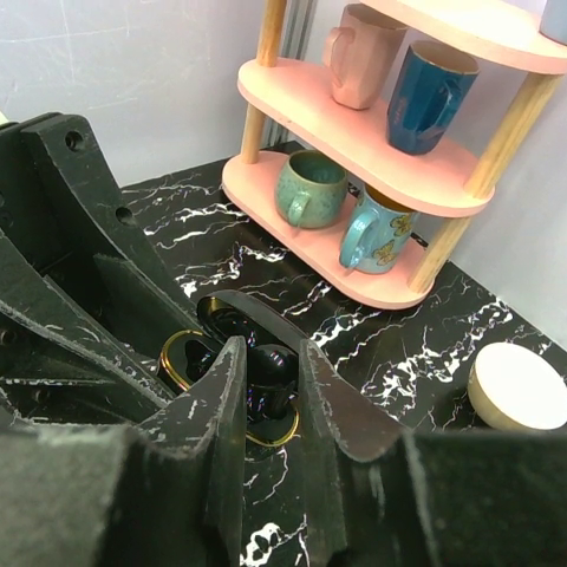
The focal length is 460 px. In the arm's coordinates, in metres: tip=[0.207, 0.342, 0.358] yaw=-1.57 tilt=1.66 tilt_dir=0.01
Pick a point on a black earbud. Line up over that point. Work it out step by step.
Black earbud: pixel (274, 376)
Spot straight below the gripper: (272, 351)
Error right in the image ≈ 0.001 m
Error up in the image ≈ -0.007 m
Image right, in the arm's axes = (cos(yaw), sin(yaw)) = (cos(-1.57), sin(-1.57)) = (0.001, -1.000)
Image up, in the arm's axes = (-sin(yaw), cos(yaw)) = (1.000, 0.001)
Move = error right × image right + error up × image up = 0.001 × (0.001, -1.000) + (-0.007) × (1.000, 0.001) = (-0.007, -0.001) m
Target = tip + move = (0.207, 0.342) + (-0.007, -0.001) = (0.200, 0.341) m
Length of the move = √((-0.007)² + (-0.001)²) = 0.007 m
Lined up before moving (within 0.02 m)? 0.007 < 0.02, so yes
